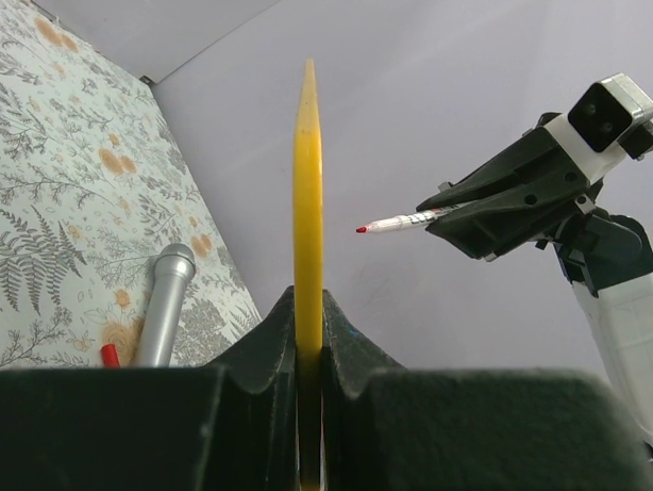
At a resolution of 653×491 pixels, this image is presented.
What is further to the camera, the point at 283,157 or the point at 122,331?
the point at 283,157

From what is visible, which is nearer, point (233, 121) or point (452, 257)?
point (452, 257)

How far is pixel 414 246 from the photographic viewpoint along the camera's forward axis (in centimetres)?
75.0

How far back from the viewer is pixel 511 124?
28.46 inches

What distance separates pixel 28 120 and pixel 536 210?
49.2 cm

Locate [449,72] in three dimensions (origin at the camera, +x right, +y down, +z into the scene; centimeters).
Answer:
(21.8, -30.5, 74.3)

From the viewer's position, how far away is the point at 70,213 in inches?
16.28

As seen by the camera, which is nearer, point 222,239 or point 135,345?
point 135,345

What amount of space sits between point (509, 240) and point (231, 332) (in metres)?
0.420

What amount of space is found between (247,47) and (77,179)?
501mm

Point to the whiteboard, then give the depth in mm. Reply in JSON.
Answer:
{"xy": [349, 147], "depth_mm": 774}

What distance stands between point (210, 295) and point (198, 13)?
51.6cm

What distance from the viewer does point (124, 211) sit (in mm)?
509

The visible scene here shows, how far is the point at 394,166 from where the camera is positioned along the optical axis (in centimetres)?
75.9

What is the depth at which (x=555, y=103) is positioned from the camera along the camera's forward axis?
2.335 feet

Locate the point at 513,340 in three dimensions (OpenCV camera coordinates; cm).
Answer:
(31.8, 16.2, 71.7)

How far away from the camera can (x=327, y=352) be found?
9.0 centimetres

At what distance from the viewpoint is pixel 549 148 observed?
1.041 feet
